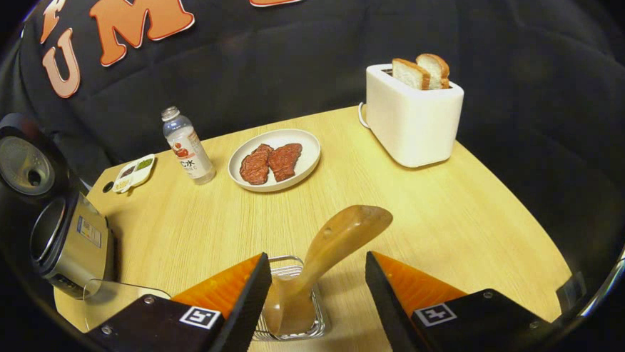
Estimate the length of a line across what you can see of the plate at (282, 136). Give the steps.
Physical size ≈ 19.6 cm
Edges: (229, 175), (319, 145)
Apparent size = √((319 - 229)² + (175 - 145)²) = 95 px
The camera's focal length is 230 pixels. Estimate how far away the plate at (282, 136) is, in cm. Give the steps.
Depth = focal length × physical size / apparent size = 230 × 19.6 / 95 = 47.5 cm
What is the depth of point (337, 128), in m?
0.55
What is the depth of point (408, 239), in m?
0.28
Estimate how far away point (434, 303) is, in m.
0.07
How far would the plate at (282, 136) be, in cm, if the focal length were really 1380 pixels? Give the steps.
Depth = focal length × physical size / apparent size = 1380 × 19.6 / 95 = 284.7 cm
